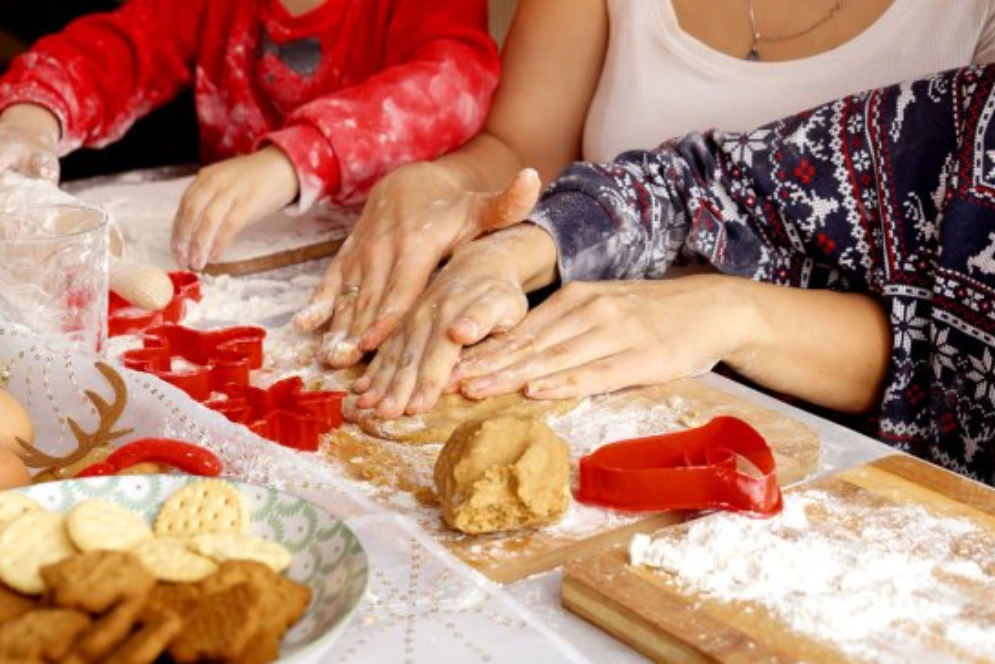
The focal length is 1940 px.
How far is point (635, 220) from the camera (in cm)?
130.9
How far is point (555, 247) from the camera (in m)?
1.258
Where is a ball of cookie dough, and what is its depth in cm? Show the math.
Location: (503, 474)
Edge pixels: (438, 487), (569, 461)
Size in pixels = sqrt((569 - 438)^2 + (487 - 461)^2) = 134 px
Actual size: about 6.7 cm
Depth = focal length * actual size / size in pixels = 1940 * 6.7 / 134 = 97.0 cm
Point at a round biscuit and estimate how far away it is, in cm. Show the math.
Location: (242, 549)
Edge pixels: (189, 542), (289, 556)
Size in pixels = sqrt((289 - 189)^2 + (556 - 542)^2) = 101 px
Actual size: about 4.5 cm
Depth = focal length * actual size / size in pixels = 1940 * 4.5 / 101 = 86.4 cm
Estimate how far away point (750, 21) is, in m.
1.465
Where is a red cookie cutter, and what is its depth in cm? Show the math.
Location: (684, 471)
Edge pixels: (578, 476), (776, 469)
Size in pixels = sqrt((776 - 578)^2 + (476 - 469)^2) = 198 px
Actual size: about 10.2 cm
Depth = focal length * actual size / size in pixels = 1940 * 10.2 / 198 = 99.9 cm
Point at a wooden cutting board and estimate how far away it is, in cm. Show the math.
Location: (580, 524)
Edge pixels: (379, 502), (811, 432)
Size in pixels = sqrt((811 - 379)^2 + (502 - 432)^2) = 438 px
Actual size: about 23.7 cm
Depth = focal length * actual size / size in pixels = 1940 * 23.7 / 438 = 105.0 cm
